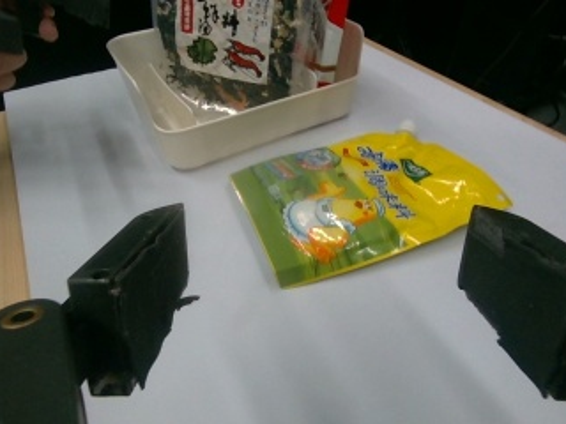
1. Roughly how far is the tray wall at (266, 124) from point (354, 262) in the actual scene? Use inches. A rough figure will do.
7 inches
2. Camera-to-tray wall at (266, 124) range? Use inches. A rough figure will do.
15 inches
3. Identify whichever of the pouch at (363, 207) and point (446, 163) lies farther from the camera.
Point (446, 163)
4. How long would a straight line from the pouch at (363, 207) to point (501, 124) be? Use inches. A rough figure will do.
9 inches
